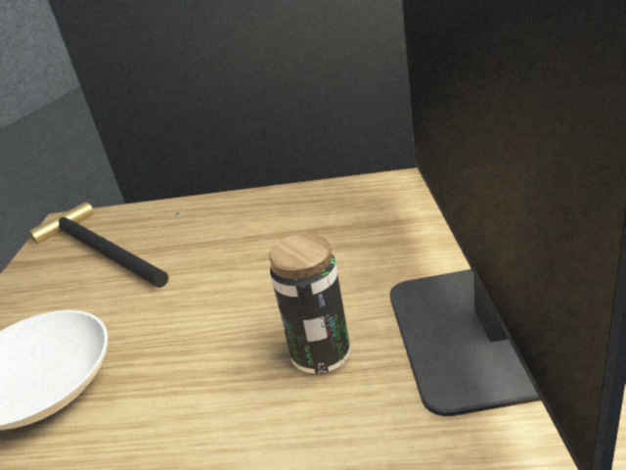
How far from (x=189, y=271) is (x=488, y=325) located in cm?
44.8

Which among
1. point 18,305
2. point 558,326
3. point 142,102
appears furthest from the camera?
point 142,102

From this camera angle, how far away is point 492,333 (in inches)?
25.81

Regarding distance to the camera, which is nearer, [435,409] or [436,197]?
[435,409]

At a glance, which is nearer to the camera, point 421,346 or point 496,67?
point 496,67

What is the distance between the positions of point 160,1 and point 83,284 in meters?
0.64

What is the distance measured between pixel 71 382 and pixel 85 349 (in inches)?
1.96

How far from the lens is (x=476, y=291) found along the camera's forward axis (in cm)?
68.1

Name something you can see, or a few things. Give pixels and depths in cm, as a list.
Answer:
- bowl [47, 363]: 76.4 cm
- hammer [98, 244]: 96.4 cm
- jar [310, 303]: 61.8 cm
- monitor [522, 211]: 44.9 cm

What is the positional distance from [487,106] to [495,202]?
0.08m

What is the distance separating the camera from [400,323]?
71.2 centimetres

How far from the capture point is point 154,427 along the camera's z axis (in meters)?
0.65

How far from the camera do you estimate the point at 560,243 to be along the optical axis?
387 millimetres

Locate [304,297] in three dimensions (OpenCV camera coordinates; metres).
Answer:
(-0.008, 0.063, 0.613)

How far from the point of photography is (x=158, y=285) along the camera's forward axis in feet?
2.84

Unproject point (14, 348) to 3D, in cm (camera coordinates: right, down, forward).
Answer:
(-38.4, 14.5, 77.5)

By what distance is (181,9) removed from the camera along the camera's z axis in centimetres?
124.7

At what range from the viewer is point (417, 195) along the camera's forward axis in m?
0.98
